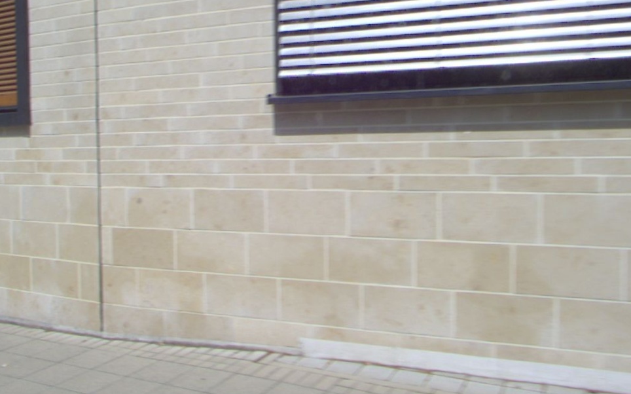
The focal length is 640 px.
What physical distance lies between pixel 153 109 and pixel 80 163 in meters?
0.74

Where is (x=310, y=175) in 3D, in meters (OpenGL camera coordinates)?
(-0.03, 0.13, -3.95)

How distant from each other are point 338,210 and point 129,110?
1.64m

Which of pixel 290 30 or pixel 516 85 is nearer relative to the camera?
pixel 516 85

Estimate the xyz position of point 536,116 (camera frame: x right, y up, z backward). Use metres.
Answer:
(1.17, 0.42, -3.53)

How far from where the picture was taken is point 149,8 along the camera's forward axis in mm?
4255

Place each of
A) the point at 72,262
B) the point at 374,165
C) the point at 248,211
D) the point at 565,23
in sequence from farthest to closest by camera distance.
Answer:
1. the point at 72,262
2. the point at 248,211
3. the point at 374,165
4. the point at 565,23

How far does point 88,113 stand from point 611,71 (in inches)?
131

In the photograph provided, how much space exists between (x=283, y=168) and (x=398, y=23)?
3.55ft

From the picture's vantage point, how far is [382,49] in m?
3.78

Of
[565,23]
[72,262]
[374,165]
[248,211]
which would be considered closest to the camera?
[565,23]

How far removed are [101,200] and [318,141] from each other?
1669mm

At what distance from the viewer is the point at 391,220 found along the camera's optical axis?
3.81 m

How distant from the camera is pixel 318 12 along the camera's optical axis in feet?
12.8

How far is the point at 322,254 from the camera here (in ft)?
13.0

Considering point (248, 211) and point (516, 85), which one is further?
point (248, 211)

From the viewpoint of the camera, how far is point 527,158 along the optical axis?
3.56 meters

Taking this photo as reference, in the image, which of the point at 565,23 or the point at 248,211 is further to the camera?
the point at 248,211

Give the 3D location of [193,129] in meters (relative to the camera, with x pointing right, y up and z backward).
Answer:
(-0.81, 0.43, -4.19)

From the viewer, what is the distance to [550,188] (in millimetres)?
3547

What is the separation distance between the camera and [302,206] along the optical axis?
396 centimetres

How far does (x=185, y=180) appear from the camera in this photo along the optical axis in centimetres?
422

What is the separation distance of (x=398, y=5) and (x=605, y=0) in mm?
1063
